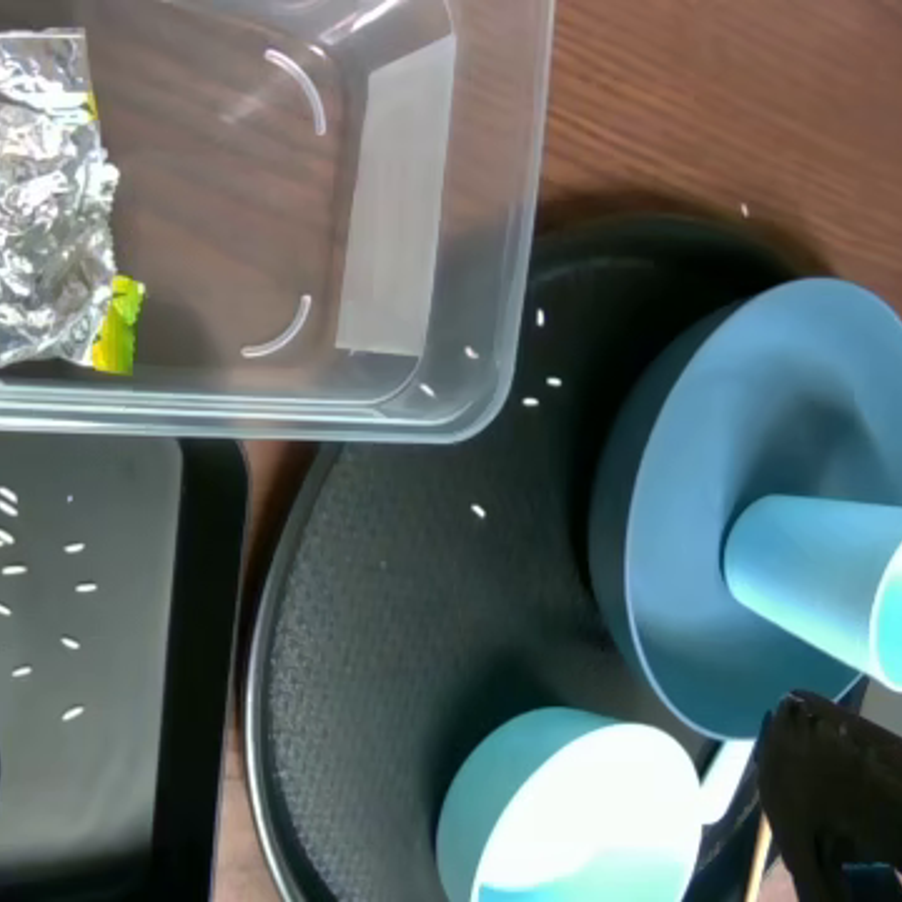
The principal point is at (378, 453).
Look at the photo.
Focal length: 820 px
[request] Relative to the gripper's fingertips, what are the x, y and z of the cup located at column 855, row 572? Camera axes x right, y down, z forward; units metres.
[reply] (0.193, 0.015, 0.230)
